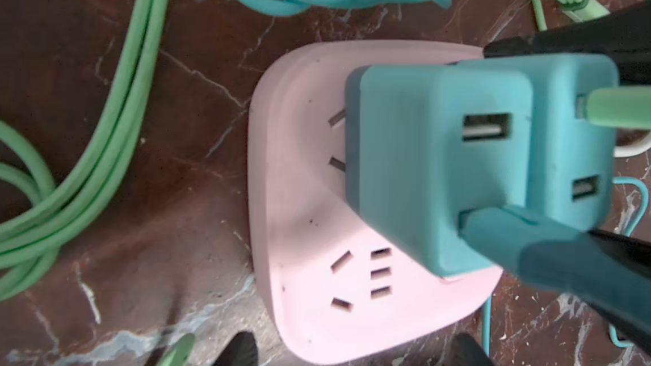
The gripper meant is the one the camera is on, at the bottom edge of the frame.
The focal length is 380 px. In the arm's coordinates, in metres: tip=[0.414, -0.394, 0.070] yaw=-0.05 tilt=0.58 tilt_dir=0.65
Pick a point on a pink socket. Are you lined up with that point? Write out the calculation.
Pink socket: at (307, 222)
Going straight down, the gripper lands at: (313, 306)
Error right in the picture: about -0.001 m
Error up in the picture: about 0.025 m
Picture right, in the arm's axes = (cos(yaw), sin(yaw)) = (cos(-0.05), sin(-0.05)) = (0.999, -0.050)
Picture up, in the arm's axes = (-sin(yaw), cos(yaw)) = (0.050, 0.999)
Move = error right * picture right + error up * picture up = -0.001 * (0.999, -0.050) + 0.025 * (0.050, 0.999) = (0.000, 0.025) m
New position = tip + move = (0.414, -0.394) + (0.000, 0.025) = (0.414, -0.369) m
Distance to move = sqrt(0.000^2 + 0.025^2) = 0.025 m
Lined up (within 0.02 m)? 0.025 >= 0.02, so no
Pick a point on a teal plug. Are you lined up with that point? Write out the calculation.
Teal plug: at (437, 163)
Going straight down, the gripper lands at: (313, 306)
Error right in the picture: about 0.009 m
Error up in the picture: about 0.048 m
Picture right, in the arm's axes = (cos(yaw), sin(yaw)) = (cos(-0.05), sin(-0.05)) = (0.999, -0.050)
Picture up, in the arm's axes = (-sin(yaw), cos(yaw)) = (0.050, 0.999)
Move = error right * picture right + error up * picture up = 0.009 * (0.999, -0.050) + 0.048 * (0.050, 0.999) = (0.011, 0.048) m
New position = tip + move = (0.414, -0.394) + (0.011, 0.048) = (0.425, -0.346) m
Distance to move = sqrt(0.011^2 + 0.048^2) = 0.049 m
Lined up (within 0.02 m)? 0.049 >= 0.02, so no
